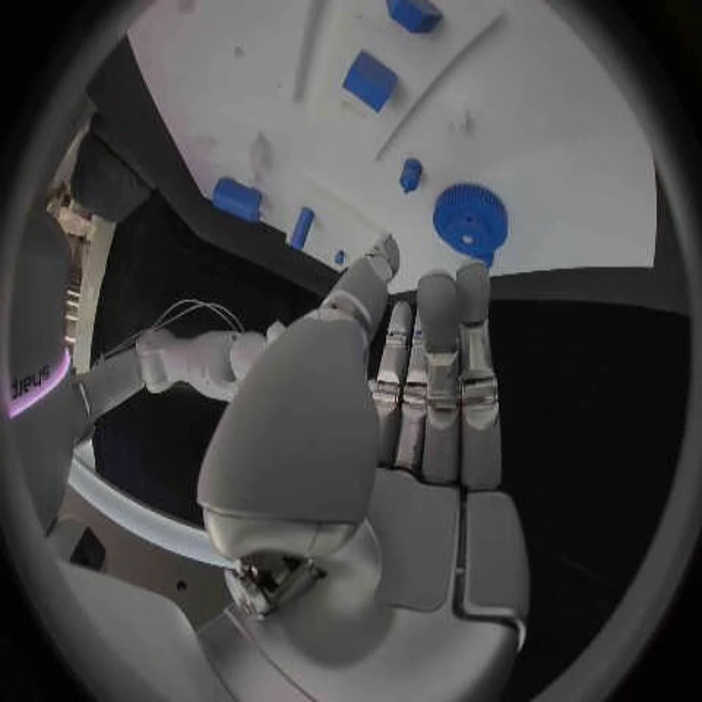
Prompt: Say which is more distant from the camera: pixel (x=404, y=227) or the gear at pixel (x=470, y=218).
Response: pixel (x=404, y=227)

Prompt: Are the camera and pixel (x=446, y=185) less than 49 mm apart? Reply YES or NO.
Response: NO

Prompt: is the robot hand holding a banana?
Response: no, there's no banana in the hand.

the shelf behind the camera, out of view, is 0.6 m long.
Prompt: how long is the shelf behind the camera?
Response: the shelf is 0.6 m long.

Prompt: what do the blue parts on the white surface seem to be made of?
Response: probably plastic

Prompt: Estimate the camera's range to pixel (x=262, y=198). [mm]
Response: about 216 mm

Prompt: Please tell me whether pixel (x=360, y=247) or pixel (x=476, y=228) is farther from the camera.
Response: pixel (x=360, y=247)

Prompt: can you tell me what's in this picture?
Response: a grey robotic hand reaches toward a white surface with several blue parts on it, including a toothed gear, with other robot parts off to the left.

